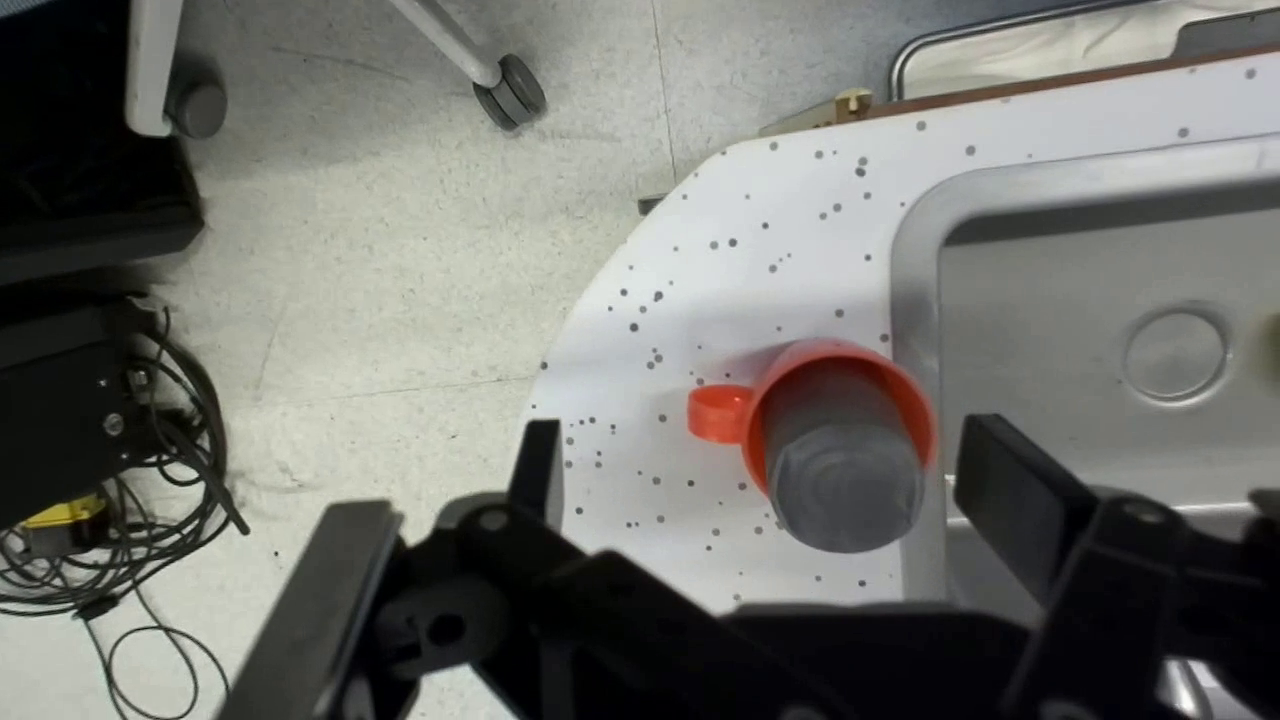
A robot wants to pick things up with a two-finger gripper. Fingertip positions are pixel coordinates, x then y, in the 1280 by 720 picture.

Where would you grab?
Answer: [[752, 551], [890, 306]]

